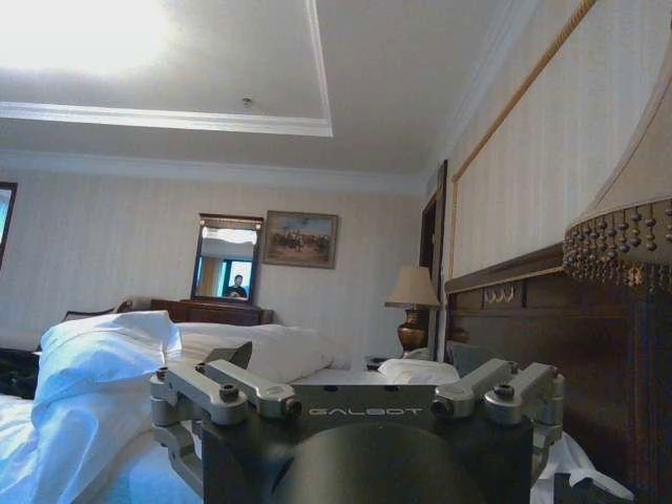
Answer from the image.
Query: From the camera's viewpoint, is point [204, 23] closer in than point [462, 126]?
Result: Yes
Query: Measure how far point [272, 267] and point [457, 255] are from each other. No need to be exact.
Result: 2.3 m
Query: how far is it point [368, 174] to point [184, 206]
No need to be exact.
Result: 2.1 m
